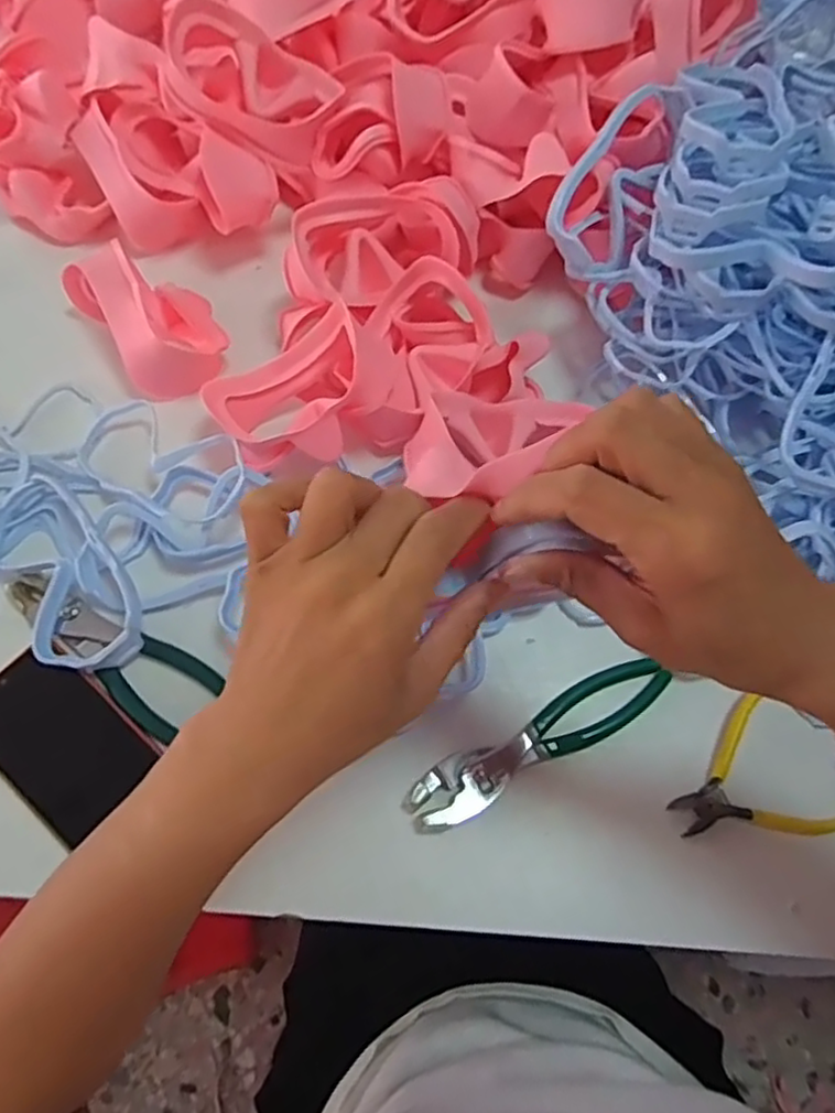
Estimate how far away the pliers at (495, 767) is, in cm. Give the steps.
Opposite edges: (411, 817), (661, 667)
Actual span parallel to the image plane ≈ 19.6 cm
Span in the image = √((661 - 411)² + (817 - 667)²) = 292 px
Focal length ≈ 710 px
Depth = focal length · actual span / span in the image = 710 · 19.6 / 292 = 47.7 cm
